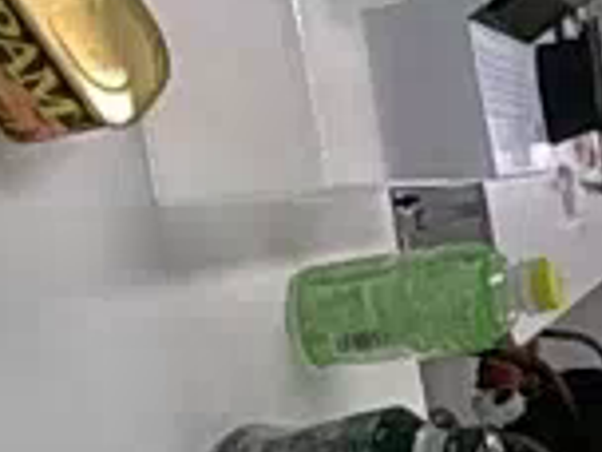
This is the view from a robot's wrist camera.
I'm wondering how far pixel [362, 374] is from pixel [366, 208].
a: 0.121 metres
b: 0.037 metres
c: 0.067 metres
-> a
What's the z-distance of pixel [104, 434] from the camera?
a: 0.382 metres
b: 0.591 metres
c: 0.912 metres
-> a
What's the depth of pixel [532, 13] in this frame?
a: 0.587 metres
b: 2.174 metres
c: 1.405 metres
d: 0.908 metres
-> c
Roughly how far is pixel [532, 13] from pixel [104, 434] in the actual scene?
a: 0.226 metres
b: 1.208 metres
c: 0.691 metres
d: 0.395 metres
-> b
Report the point-to-point distance between pixel [65, 116] and pixel [552, 136].
a: 1.378 metres
b: 0.700 metres
-> a
Depth estimate for pixel [366, 208], please.
a: 0.293 metres
b: 0.628 metres
-> b
